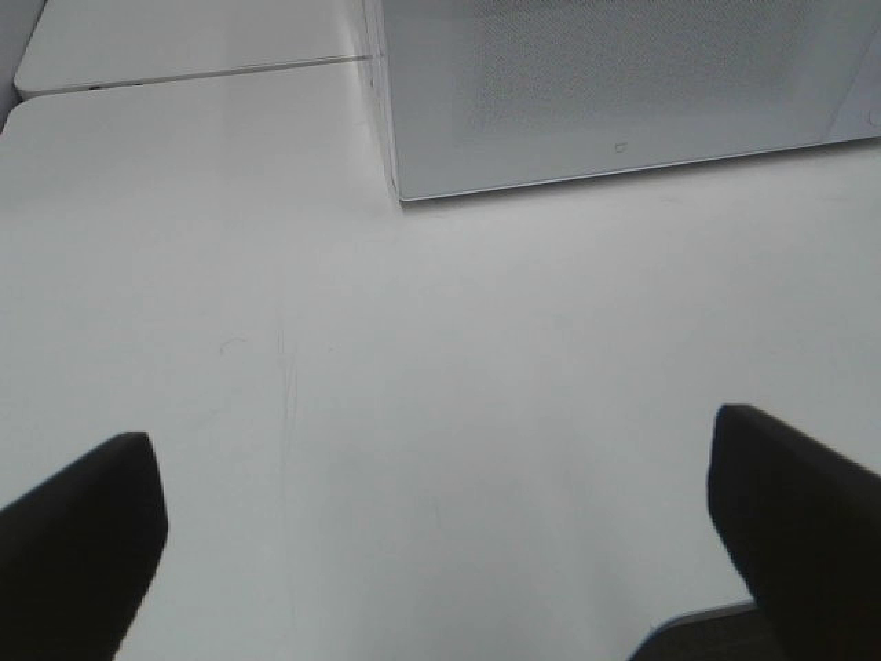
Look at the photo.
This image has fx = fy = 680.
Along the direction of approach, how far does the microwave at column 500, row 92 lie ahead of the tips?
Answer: 39.6 cm
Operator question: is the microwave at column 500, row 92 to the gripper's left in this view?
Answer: No
